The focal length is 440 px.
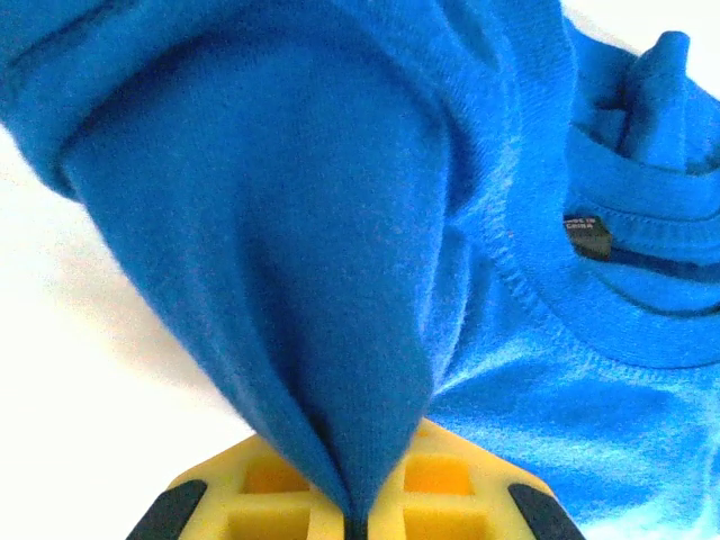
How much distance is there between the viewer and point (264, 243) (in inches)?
3.11

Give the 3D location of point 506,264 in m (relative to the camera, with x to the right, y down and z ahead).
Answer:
(0.040, -0.002, 0.115)

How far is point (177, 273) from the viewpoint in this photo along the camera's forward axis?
8.1cm

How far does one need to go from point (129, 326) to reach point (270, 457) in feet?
0.25

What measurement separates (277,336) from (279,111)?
43mm

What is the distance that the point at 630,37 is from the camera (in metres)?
0.18

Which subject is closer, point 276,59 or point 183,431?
point 276,59

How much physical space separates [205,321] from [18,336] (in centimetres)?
7.5

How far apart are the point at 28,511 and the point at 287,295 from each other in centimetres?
10.9

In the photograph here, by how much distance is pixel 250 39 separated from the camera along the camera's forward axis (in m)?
0.08

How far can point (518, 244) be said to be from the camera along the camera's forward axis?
0.376 feet

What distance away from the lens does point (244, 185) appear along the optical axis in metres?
0.08

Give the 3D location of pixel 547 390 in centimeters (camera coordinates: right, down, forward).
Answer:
(5.9, 3.5, 13.2)

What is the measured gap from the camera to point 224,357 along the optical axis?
76 millimetres

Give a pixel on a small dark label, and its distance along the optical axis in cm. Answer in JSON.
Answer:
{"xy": [587, 235], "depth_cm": 13.4}

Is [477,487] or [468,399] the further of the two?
[468,399]

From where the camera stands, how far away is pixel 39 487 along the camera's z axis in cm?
12.1

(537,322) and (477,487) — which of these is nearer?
(477,487)
